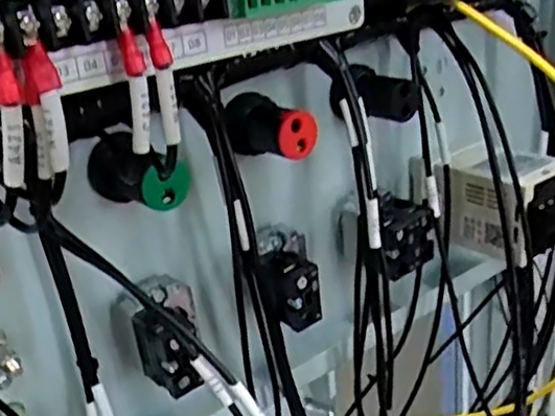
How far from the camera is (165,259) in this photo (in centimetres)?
30.8

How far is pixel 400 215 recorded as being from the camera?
0.352 m

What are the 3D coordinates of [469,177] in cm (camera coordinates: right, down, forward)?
(10.2, -1.6, 37.8)

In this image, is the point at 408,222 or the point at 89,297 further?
the point at 408,222

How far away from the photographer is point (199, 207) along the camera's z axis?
315mm

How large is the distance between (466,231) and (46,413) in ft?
0.767

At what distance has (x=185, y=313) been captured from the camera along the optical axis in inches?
11.80

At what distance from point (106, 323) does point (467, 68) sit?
210 millimetres

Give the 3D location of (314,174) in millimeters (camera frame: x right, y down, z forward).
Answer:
(18, -17, 354)

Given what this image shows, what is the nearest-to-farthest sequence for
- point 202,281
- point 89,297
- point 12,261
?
point 12,261 < point 89,297 < point 202,281

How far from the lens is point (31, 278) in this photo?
0.270 m

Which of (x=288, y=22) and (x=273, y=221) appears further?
(x=273, y=221)

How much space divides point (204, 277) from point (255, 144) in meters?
0.068

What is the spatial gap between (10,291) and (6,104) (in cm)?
12.1

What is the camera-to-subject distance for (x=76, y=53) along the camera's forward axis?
18.3 centimetres

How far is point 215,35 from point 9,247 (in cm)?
11.9

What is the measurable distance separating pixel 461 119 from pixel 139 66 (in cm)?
25.2

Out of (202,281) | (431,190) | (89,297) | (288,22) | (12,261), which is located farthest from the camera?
(431,190)

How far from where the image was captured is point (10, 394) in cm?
27.7

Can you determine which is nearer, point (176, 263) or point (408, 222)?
point (176, 263)

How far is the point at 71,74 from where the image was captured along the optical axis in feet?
0.598

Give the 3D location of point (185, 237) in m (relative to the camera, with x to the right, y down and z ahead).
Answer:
(-0.041, 0.013, 0.315)

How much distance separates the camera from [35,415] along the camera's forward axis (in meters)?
0.286
